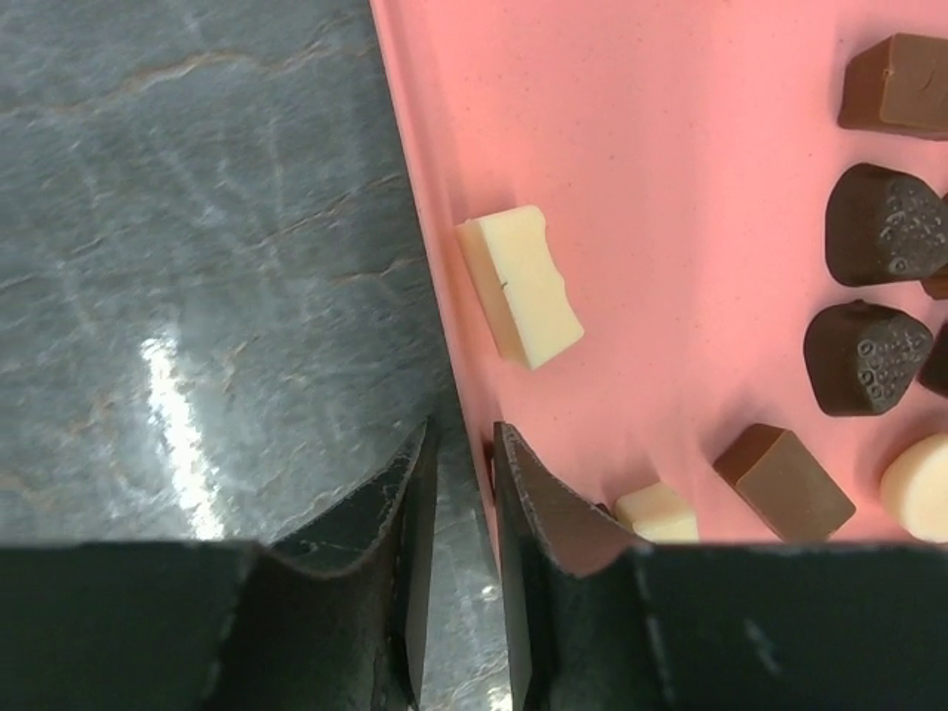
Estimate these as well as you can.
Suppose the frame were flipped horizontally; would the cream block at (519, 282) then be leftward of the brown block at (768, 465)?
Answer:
no
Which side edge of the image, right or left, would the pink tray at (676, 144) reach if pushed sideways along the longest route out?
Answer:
left
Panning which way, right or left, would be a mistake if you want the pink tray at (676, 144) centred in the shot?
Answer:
left
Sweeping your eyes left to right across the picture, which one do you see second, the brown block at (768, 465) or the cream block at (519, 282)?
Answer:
the brown block
